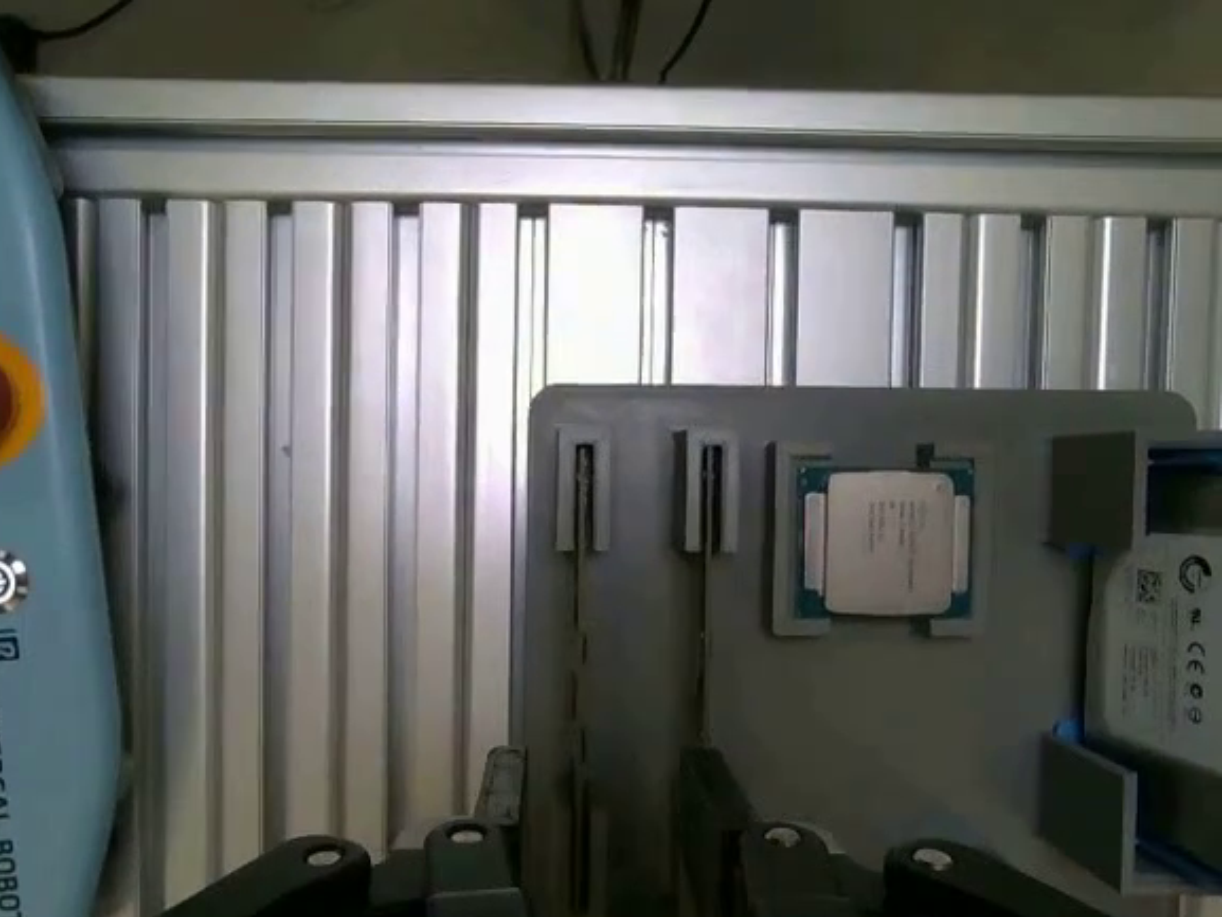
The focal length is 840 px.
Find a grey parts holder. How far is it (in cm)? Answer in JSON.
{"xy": [879, 731], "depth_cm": 25.8}
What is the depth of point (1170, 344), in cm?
26.4
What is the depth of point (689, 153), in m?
0.267
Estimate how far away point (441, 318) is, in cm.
26.4
